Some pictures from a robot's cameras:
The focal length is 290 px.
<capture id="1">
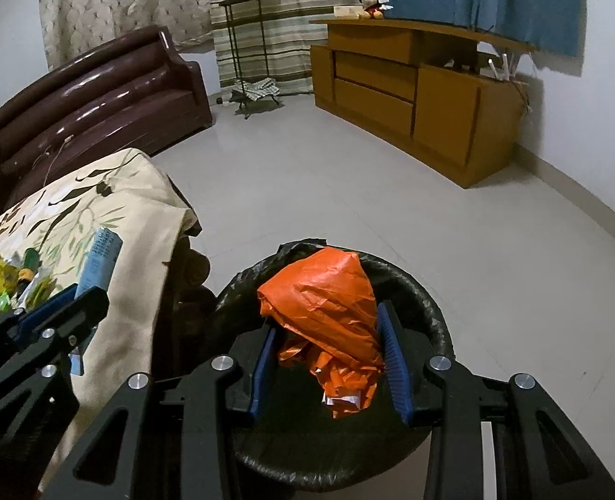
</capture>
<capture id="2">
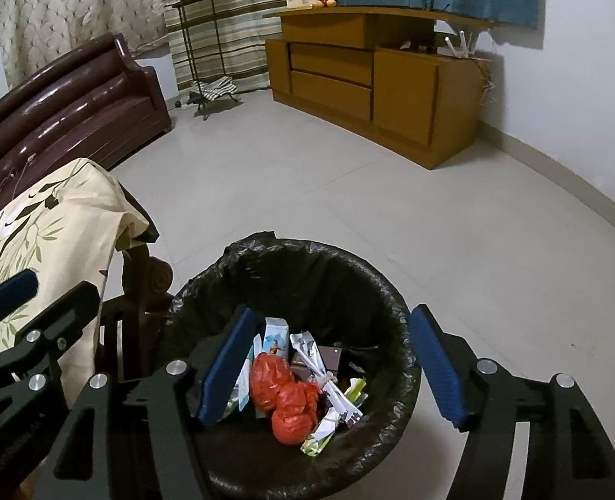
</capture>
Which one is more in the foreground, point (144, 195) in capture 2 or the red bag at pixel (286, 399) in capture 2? The red bag at pixel (286, 399) in capture 2
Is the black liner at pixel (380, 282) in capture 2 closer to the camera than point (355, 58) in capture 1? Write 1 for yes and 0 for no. 1
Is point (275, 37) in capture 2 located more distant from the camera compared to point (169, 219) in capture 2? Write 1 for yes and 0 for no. 1
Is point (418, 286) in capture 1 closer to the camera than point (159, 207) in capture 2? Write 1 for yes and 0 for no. 1
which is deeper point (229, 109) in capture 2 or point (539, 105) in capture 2 Point (229, 109) in capture 2
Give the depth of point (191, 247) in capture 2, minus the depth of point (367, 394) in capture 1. 93.8 centimetres
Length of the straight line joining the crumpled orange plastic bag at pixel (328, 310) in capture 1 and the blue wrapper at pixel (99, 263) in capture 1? 13.2 centimetres
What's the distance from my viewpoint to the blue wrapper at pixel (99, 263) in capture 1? 13.2 centimetres
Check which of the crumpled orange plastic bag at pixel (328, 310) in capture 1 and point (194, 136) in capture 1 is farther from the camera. Point (194, 136) in capture 1
